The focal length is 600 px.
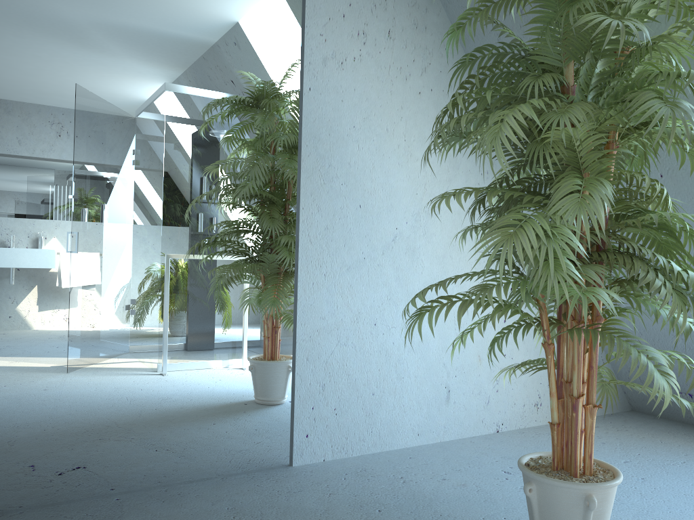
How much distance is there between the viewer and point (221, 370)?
90.5 inches

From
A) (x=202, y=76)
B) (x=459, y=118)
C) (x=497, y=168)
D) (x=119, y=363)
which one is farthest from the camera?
(x=497, y=168)

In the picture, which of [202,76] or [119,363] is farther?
[202,76]

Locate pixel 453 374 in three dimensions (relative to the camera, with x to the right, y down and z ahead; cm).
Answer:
(51, 55, 287)

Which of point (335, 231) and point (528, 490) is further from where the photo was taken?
point (335, 231)

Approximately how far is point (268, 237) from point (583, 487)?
1412mm

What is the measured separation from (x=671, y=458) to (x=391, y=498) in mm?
1400

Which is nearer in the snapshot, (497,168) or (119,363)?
(119,363)

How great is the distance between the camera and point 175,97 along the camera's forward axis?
7.20 feet

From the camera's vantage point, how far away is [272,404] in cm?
241

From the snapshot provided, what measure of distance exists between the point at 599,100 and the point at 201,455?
181cm

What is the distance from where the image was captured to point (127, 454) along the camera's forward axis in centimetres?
212

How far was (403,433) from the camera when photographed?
8.93 ft

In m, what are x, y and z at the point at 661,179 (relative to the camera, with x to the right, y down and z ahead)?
(1.32, -0.34, 2.52)

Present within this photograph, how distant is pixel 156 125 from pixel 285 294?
2.65ft

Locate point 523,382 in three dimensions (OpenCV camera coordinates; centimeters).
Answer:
(91, 63, 311)

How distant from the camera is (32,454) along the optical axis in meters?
1.97

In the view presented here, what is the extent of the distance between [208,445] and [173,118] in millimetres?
1229

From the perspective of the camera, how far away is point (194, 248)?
2238 millimetres

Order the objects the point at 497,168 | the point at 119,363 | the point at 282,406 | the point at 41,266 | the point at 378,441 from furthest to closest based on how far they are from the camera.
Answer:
1. the point at 497,168
2. the point at 378,441
3. the point at 282,406
4. the point at 119,363
5. the point at 41,266

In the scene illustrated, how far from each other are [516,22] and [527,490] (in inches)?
75.0

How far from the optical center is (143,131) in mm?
2139

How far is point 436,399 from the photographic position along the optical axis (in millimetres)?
2818
